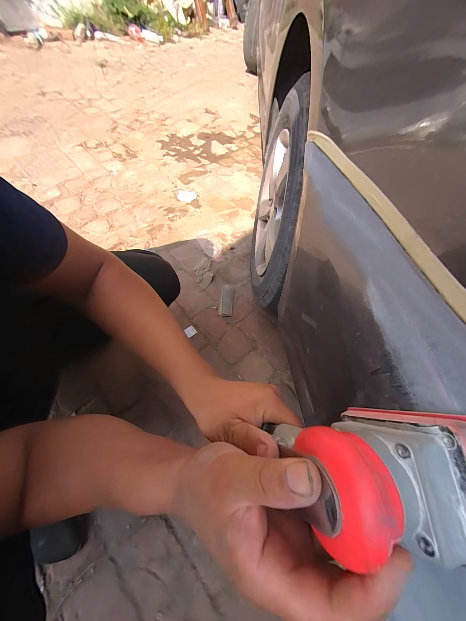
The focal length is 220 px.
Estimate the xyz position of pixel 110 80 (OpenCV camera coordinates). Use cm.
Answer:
(-103.3, -193.6, 186.1)

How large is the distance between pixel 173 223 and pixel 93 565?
1195 mm

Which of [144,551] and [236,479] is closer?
[236,479]

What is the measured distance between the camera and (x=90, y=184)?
116.8 centimetres

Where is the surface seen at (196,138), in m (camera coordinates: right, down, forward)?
(-0.252, -1.202, 1.545)

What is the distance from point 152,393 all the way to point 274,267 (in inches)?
21.43

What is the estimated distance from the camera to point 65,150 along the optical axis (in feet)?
4.246

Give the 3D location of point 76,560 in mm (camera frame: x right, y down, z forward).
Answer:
(-358, 572, 508)

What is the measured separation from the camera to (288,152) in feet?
1.740

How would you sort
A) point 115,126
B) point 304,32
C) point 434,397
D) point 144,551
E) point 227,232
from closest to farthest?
point 434,397, point 304,32, point 144,551, point 227,232, point 115,126

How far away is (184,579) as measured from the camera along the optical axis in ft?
1.651

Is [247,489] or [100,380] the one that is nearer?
[247,489]

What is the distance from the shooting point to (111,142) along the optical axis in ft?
4.609

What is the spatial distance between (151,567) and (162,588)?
45mm

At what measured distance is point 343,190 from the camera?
0.246 metres

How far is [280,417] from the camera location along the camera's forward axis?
0.217 meters

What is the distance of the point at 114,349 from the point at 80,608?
565 millimetres

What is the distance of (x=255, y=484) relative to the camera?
14.2 centimetres

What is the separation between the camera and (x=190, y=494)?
0.168 m

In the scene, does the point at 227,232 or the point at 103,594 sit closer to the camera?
the point at 103,594

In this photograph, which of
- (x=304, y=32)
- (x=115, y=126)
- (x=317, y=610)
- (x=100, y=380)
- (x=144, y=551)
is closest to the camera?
(x=317, y=610)

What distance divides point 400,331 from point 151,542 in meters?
0.730

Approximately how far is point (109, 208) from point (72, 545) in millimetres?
1234
